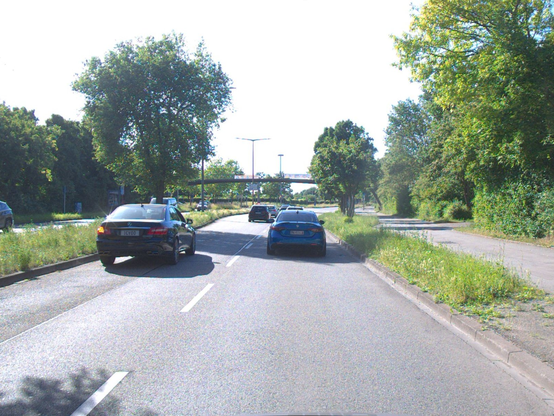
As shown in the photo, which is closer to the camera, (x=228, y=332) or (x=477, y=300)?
(x=228, y=332)

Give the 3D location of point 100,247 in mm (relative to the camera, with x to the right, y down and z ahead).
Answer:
(-3873, 832, 12492)

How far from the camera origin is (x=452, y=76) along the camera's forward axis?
1929cm

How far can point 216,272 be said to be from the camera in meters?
13.0

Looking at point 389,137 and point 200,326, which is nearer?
point 200,326

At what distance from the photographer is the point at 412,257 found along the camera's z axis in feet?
37.2

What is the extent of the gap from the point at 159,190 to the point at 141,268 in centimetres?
1782

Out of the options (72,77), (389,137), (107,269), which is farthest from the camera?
(389,137)

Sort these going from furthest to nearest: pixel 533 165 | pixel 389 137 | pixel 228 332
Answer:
pixel 389 137, pixel 533 165, pixel 228 332

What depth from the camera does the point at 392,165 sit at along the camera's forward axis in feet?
228

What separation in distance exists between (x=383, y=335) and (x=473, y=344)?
107cm

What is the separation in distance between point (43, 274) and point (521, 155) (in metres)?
15.7

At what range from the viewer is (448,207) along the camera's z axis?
4758cm

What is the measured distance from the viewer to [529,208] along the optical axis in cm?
2050

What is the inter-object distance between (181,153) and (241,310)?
862 inches

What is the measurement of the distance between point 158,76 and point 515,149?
696 inches

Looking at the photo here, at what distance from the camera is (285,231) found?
54.9 feet

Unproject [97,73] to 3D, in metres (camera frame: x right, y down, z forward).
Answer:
(-9.97, -7.13, 31.64)

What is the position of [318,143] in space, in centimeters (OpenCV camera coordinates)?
(567, -845, 7617)

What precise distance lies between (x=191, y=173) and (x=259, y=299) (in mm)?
22275

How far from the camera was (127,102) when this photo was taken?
2762 centimetres

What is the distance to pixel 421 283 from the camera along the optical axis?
10.3 meters

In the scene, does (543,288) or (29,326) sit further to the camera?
(543,288)
